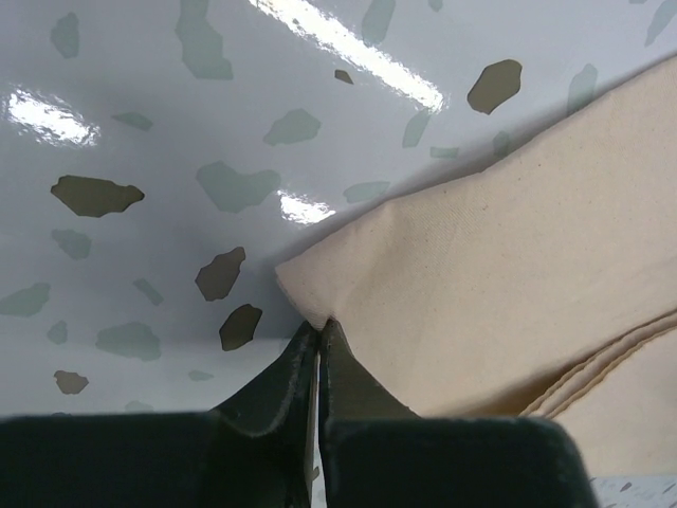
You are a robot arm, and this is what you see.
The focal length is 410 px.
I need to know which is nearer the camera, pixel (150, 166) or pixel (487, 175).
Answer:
pixel (150, 166)
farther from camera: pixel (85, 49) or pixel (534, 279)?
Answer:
pixel (534, 279)
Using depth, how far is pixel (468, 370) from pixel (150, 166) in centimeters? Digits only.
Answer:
15.8
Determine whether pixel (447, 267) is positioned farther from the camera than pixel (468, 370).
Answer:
No.
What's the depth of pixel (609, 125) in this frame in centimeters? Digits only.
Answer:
14.3
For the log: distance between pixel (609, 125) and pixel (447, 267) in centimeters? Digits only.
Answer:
7.5
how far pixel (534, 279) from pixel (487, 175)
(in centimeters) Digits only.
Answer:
6.1
